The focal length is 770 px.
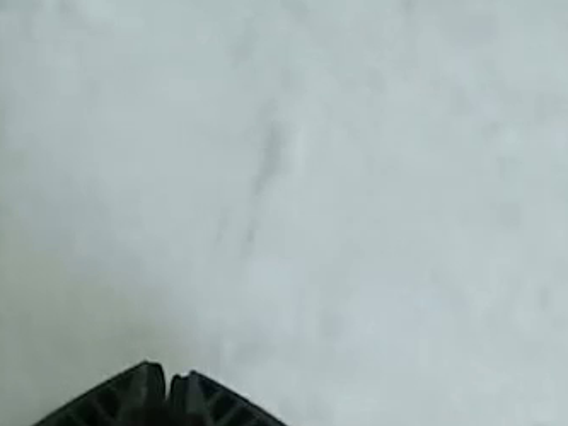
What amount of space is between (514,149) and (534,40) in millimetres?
25

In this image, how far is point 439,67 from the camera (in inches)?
6.96

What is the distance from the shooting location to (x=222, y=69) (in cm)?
16.6

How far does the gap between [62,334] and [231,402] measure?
1.87 inches

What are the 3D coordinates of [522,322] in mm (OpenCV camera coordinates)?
(52, 24, 173)

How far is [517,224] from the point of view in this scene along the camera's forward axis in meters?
0.176

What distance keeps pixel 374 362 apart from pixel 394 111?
0.055 m

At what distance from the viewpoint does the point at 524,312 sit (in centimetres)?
17.4

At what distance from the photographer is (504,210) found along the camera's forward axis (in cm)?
17.6

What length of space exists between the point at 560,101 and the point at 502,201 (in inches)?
1.05

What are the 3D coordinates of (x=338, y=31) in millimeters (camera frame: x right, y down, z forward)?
(12, -39, 173)

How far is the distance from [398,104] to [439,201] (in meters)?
0.023

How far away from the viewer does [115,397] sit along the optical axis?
121mm

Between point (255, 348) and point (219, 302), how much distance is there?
0.041 feet

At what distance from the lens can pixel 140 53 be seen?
0.164 metres

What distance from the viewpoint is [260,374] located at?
0.524 feet

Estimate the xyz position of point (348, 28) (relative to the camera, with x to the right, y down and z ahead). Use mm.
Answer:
(14, -40, 174)

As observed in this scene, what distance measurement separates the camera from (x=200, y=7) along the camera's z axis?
0.550 feet
